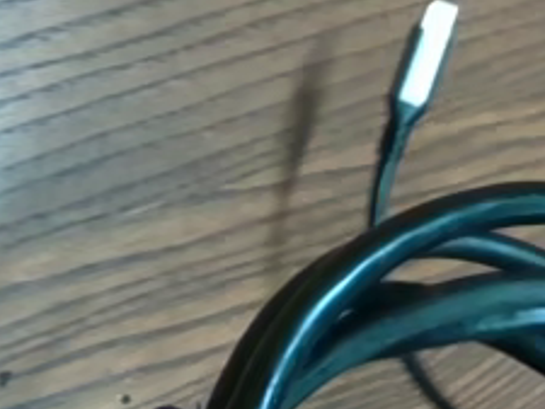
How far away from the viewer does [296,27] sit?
252 millimetres

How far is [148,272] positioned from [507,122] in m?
0.157

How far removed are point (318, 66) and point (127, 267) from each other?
9.2cm

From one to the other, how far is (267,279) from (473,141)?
10.2cm

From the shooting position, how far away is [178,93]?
22.8 cm

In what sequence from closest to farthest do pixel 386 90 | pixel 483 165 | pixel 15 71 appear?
pixel 15 71 < pixel 386 90 < pixel 483 165

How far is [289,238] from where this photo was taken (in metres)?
0.248

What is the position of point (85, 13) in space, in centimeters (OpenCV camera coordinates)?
(-5.2, -5.3, 21.3)

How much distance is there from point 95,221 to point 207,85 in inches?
2.10

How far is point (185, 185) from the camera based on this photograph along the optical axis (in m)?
0.229

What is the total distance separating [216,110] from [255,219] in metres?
0.035

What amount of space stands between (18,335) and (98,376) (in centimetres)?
2.5

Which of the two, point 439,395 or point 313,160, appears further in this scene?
point 439,395

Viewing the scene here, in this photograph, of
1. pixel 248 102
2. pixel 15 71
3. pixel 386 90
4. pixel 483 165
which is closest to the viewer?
pixel 15 71

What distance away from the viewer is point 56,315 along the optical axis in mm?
207

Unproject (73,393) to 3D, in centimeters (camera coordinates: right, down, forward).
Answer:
(-5.3, 5.0, 20.9)

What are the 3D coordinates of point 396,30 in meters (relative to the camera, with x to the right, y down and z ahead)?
(0.043, -0.061, 0.275)

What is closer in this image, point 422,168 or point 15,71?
point 15,71

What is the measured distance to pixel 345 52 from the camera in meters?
0.262

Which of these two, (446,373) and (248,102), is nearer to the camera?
(248,102)

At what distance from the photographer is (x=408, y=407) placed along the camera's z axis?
0.273 meters

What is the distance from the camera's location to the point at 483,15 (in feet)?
0.980

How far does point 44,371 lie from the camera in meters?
0.205
